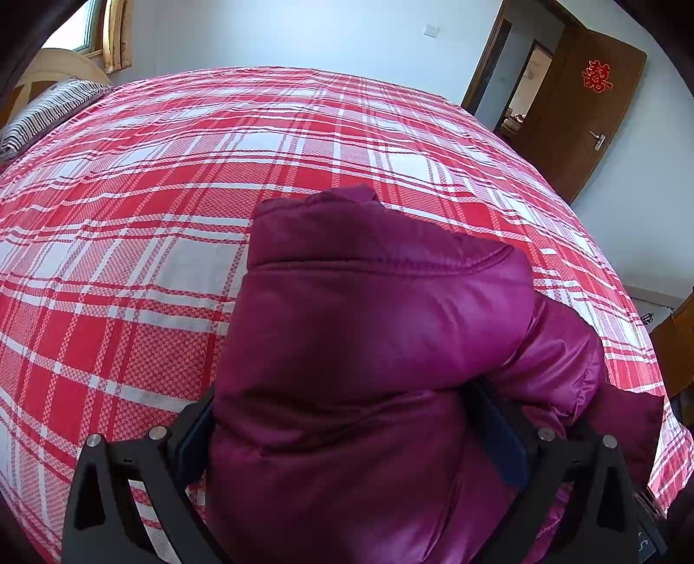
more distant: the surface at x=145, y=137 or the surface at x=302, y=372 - The surface at x=145, y=137
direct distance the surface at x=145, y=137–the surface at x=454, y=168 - 43 cm
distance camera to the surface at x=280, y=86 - 45 cm
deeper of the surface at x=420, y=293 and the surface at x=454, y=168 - The surface at x=454, y=168
